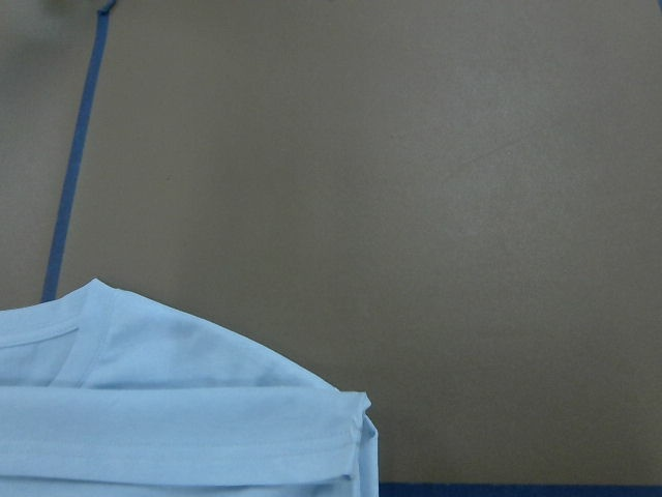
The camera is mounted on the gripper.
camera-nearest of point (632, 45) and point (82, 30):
point (632, 45)
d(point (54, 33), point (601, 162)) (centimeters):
42.1
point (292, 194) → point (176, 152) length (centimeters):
9.2
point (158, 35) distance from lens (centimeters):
37.0
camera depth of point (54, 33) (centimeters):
39.3
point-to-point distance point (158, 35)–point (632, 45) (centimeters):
33.2
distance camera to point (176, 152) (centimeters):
33.0
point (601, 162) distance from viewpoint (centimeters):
27.4
